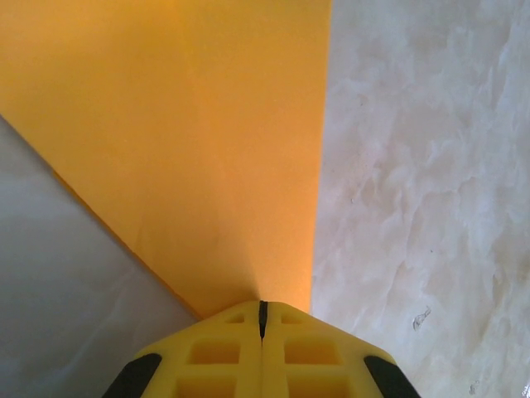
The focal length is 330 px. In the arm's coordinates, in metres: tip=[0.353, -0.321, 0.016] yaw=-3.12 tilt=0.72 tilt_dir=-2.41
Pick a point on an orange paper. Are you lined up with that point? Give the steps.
Orange paper: at (175, 112)
Spot straight below the gripper: (256, 317)
Gap right in the image: about -0.025 m
Gap up in the image: about 0.057 m
Image right, in the arm's axes = (cos(yaw), sin(yaw)) = (cos(-3.12), sin(-3.12)) = (-1.000, -0.022)
Image up, in the arm's axes = (-sin(yaw), cos(yaw)) = (0.022, -1.000)
Move = gap right * image right + gap up * image up = -0.025 * (-1.000, -0.022) + 0.057 * (0.022, -1.000) = (0.026, -0.056) m
Target = tip + move = (0.353, -0.321) + (0.026, -0.056) = (0.379, -0.377) m
Distance to move = sqrt(0.026^2 + (-0.056)^2) = 0.062 m
Lined up (within 0.02 m)? 0.062 >= 0.02, so no
